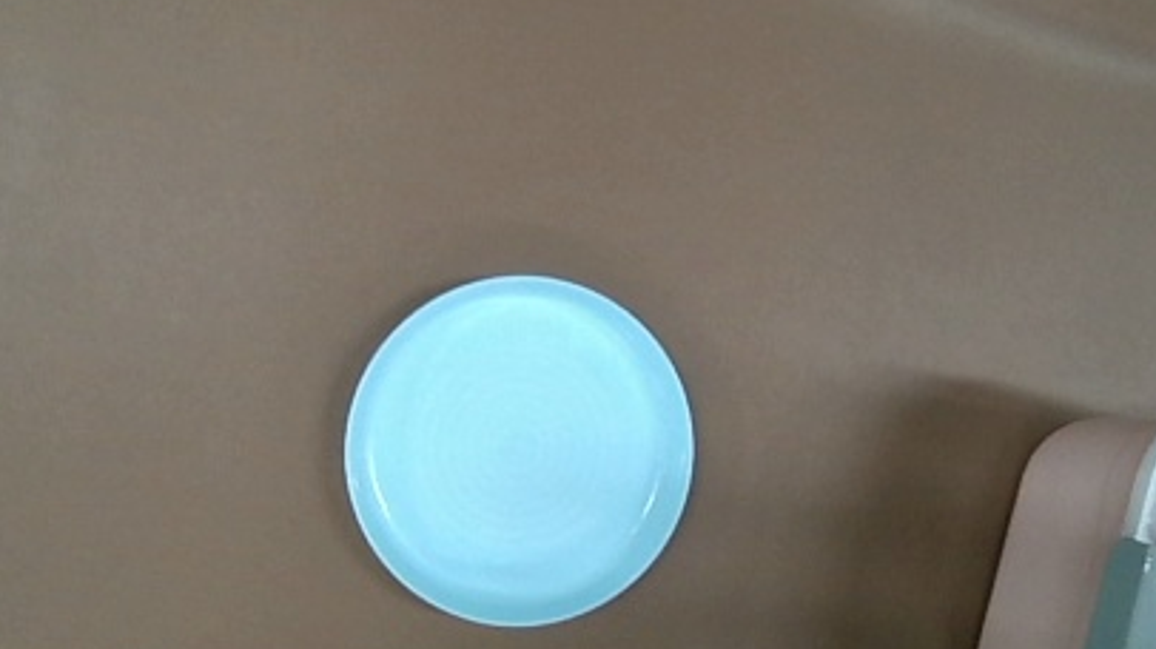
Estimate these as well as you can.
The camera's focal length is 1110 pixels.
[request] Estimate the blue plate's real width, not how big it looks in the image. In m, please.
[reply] 0.186
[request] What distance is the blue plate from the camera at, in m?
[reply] 0.598
